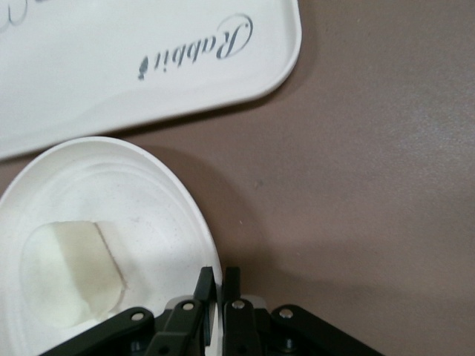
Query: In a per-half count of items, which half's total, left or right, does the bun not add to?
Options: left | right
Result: right
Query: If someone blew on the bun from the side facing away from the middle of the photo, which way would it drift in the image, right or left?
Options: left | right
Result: right
